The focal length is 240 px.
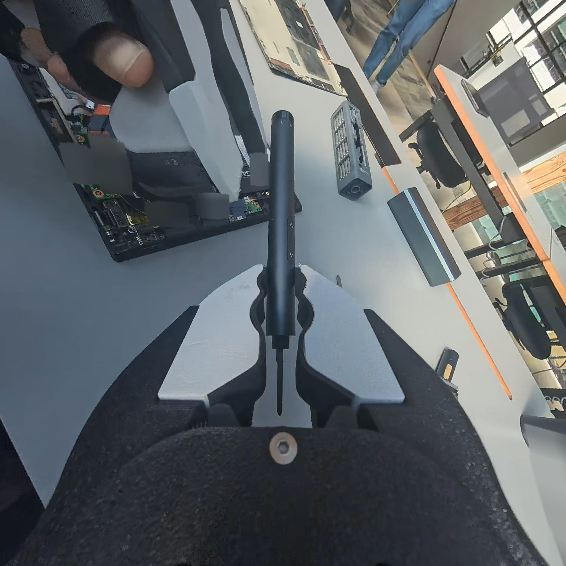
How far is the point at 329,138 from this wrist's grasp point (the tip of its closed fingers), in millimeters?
366

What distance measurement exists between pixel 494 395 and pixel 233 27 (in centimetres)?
63.4

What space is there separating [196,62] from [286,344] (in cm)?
13.7

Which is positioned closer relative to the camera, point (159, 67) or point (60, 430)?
point (159, 67)

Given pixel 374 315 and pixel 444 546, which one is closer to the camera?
pixel 444 546

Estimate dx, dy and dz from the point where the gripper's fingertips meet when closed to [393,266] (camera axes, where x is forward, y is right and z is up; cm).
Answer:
(24.9, 18.4, 2.0)

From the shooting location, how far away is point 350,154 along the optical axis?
36.1 cm

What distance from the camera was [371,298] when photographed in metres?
0.336

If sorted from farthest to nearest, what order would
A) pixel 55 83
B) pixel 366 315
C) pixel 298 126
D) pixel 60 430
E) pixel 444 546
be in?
pixel 298 126 → pixel 55 83 → pixel 60 430 → pixel 366 315 → pixel 444 546

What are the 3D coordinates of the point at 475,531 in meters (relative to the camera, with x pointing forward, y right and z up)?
(0.040, 0.032, -0.041)

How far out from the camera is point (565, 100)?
4.516 meters

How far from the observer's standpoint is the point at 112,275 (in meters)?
0.178

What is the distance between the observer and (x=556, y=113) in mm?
4723

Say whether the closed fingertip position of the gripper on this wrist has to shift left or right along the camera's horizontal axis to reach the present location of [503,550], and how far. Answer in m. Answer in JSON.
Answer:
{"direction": "right", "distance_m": 0.036}

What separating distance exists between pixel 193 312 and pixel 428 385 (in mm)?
81

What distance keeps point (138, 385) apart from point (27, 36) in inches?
7.31

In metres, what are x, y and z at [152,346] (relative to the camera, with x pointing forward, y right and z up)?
(0.076, -0.042, -0.021)

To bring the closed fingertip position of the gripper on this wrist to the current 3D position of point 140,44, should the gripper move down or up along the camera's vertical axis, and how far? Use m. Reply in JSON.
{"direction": "up", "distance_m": 0.088}

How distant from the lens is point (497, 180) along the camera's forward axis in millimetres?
1298

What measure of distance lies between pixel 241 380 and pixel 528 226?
1845mm

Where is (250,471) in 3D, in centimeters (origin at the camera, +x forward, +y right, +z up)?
(4.6, -0.6, -3.6)

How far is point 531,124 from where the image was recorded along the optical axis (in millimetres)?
1694

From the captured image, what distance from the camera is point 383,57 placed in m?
2.471

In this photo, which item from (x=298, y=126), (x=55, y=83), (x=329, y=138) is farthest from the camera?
(x=329, y=138)

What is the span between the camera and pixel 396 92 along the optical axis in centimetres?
327.4

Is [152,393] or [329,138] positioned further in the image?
[329,138]

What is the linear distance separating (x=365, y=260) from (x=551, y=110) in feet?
7.966
